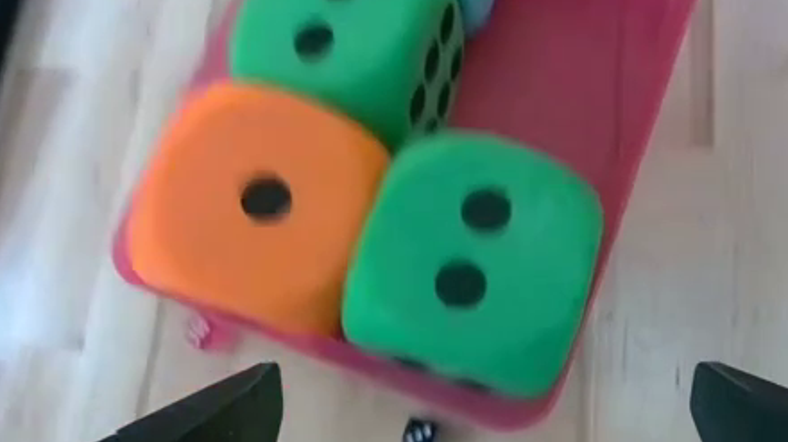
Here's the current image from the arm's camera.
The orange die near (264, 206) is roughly 7.5 cm across.
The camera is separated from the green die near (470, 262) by 19.0 cm.
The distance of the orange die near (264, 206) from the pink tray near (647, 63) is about 20.2 cm.
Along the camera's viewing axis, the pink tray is 28.6 cm out.
